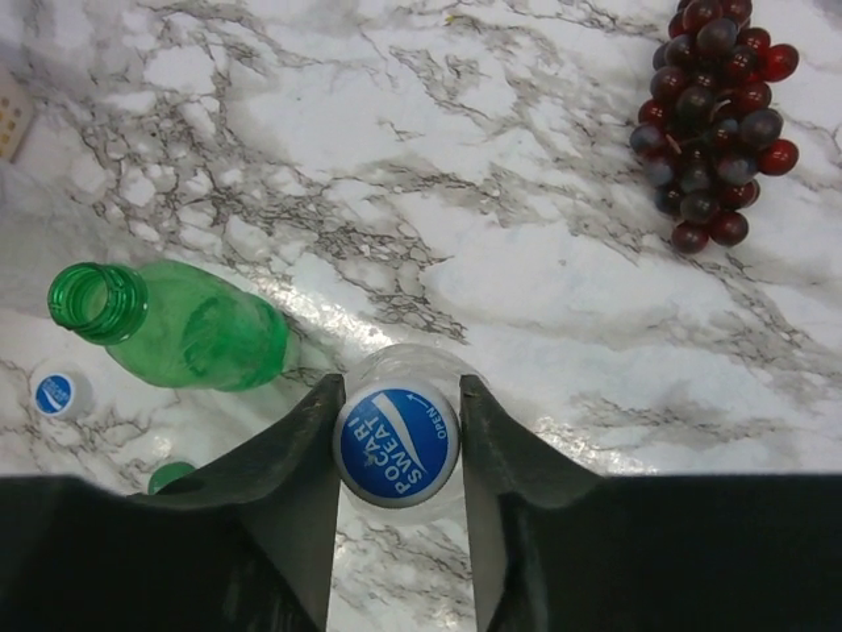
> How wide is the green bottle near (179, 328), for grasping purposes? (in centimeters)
5.7 cm
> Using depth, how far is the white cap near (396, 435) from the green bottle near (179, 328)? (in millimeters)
143 mm
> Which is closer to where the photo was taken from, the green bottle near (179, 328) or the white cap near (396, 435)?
the white cap
